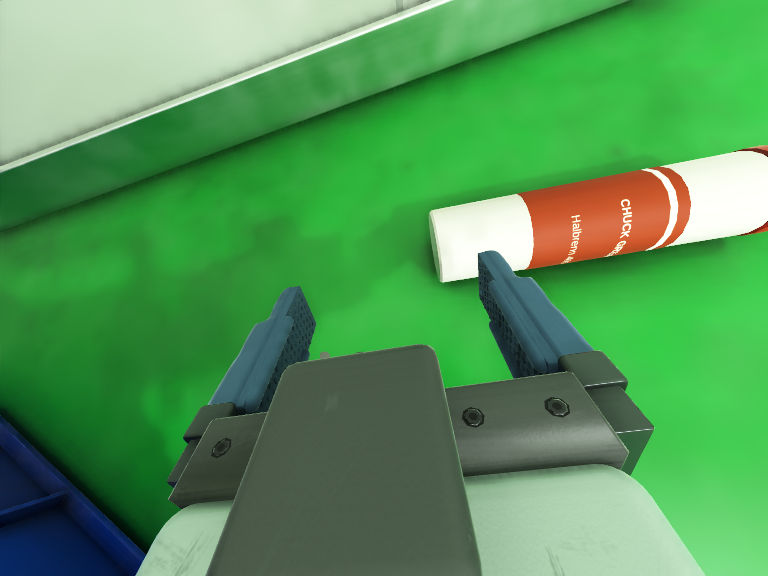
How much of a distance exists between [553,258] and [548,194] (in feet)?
0.14

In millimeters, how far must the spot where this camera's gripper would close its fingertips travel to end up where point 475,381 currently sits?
105

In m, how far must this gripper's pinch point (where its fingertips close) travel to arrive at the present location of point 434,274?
0.09

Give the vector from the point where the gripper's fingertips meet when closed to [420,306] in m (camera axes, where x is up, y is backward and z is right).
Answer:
(-0.013, -0.073, 0.026)

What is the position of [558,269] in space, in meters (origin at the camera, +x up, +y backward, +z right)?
(0.014, -0.222, 0.136)

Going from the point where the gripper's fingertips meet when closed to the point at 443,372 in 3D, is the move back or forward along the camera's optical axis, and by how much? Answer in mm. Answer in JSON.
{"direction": "forward", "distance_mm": 55}

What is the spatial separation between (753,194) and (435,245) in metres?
0.18

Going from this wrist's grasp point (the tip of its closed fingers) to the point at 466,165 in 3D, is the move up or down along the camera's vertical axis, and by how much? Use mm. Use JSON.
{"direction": "up", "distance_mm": 114}

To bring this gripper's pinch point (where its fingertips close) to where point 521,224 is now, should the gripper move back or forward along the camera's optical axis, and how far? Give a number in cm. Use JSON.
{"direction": "forward", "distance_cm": 2.3}

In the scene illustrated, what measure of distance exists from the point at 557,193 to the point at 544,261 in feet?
0.14

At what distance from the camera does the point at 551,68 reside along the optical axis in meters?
0.28

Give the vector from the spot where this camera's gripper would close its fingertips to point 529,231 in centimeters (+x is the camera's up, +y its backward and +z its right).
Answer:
(3.7, -2.3, 8.9)

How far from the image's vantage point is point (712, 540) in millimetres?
165

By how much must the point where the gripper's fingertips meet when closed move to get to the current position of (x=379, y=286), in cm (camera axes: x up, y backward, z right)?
(0.3, -8.3, -0.7)

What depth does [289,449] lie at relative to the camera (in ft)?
0.14

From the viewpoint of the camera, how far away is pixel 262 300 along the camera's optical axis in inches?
10.04

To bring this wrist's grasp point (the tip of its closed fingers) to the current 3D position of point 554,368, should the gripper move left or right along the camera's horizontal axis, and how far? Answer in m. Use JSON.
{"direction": "right", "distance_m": 0.046}

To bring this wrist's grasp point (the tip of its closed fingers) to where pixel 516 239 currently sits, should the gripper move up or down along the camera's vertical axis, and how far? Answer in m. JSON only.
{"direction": "up", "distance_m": 0.033}

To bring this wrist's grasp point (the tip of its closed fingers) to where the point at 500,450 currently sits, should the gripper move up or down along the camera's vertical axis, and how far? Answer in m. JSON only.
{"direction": "down", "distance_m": 0.031}

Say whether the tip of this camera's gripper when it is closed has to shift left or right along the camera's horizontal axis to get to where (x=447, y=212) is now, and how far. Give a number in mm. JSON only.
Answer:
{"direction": "right", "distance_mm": 40}
